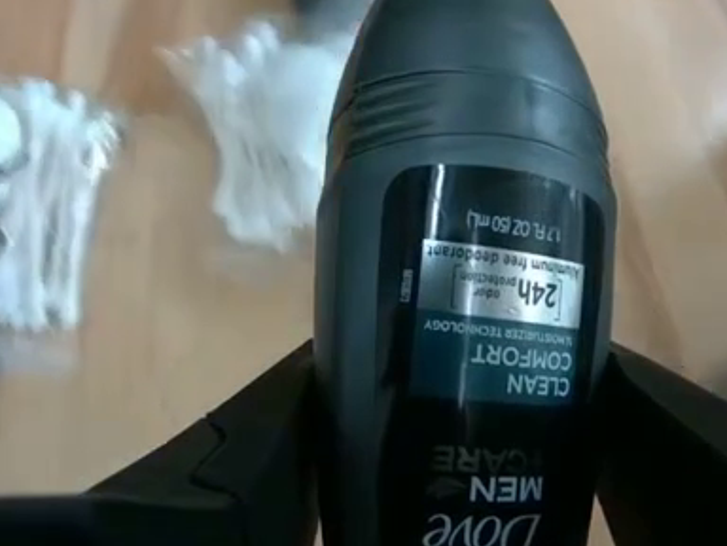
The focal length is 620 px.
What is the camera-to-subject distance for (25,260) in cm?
19.3

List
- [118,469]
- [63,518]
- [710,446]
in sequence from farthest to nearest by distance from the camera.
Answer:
[118,469] → [710,446] → [63,518]

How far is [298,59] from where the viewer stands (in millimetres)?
223

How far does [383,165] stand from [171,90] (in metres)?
0.19

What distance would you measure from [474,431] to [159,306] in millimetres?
154

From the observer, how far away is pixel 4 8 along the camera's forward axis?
25.0 centimetres

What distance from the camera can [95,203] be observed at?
21.6cm

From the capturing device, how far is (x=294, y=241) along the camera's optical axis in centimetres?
22.1

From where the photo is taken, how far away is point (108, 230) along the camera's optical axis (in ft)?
0.71

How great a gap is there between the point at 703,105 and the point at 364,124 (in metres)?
0.25

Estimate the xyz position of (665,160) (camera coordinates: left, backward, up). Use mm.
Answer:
(-130, -257, 49)

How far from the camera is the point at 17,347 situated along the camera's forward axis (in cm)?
19.5

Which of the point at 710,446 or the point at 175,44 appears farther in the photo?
the point at 175,44

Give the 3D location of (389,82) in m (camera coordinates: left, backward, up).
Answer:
(-0.004, -0.084, 0.026)

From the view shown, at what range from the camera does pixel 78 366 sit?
196 millimetres

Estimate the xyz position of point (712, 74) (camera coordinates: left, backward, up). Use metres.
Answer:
(-0.167, -0.282, 0.095)

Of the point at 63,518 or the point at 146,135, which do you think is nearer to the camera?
the point at 63,518

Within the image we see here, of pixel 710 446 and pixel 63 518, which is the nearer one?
pixel 63 518

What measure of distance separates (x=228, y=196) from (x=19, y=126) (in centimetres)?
6.8

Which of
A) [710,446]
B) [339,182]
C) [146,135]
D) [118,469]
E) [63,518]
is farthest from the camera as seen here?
[146,135]

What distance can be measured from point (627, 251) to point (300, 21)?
0.517 feet

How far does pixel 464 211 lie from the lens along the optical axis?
0.08 m
